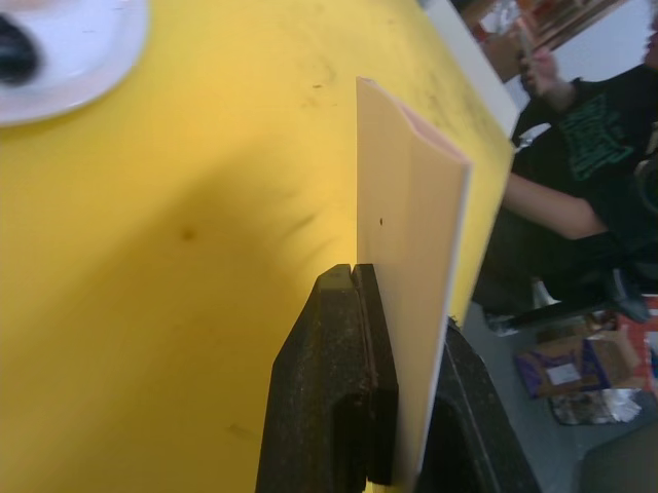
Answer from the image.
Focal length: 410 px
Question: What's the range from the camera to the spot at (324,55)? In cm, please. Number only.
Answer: 20.1

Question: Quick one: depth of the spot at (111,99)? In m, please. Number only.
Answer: 0.108

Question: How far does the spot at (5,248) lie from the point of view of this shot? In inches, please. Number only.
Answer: 3.0

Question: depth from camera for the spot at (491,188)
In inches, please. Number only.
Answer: 12.2

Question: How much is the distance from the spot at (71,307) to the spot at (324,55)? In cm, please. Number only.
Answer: 16.9

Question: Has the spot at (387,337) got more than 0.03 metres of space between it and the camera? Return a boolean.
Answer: True

